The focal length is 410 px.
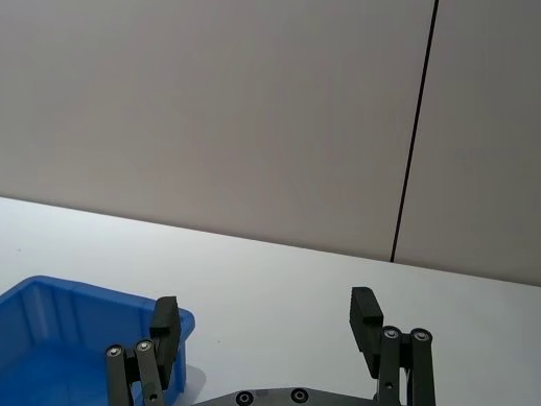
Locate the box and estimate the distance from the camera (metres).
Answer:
(25, 344), 0.380 metres

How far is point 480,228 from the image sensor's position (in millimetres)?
529

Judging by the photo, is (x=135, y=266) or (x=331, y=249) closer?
(x=135, y=266)

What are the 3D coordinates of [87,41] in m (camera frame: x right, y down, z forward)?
(-0.254, -0.224, 0.553)

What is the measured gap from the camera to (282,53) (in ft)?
1.668

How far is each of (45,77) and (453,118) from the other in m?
0.565

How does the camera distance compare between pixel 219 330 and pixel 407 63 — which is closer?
pixel 219 330

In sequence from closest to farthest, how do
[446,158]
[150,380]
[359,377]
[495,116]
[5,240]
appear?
[150,380] → [359,377] → [495,116] → [446,158] → [5,240]

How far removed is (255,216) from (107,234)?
0.224 metres

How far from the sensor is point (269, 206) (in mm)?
593

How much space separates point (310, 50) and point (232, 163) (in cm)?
18.4

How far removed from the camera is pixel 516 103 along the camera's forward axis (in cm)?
46.5

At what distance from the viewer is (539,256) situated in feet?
1.718

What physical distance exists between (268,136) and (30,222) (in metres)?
0.400

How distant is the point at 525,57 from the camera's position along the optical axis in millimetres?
446

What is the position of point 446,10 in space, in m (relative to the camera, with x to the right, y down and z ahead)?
(0.191, -0.209, 0.449)

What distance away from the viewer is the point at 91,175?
64.5cm

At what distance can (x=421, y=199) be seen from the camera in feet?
1.749
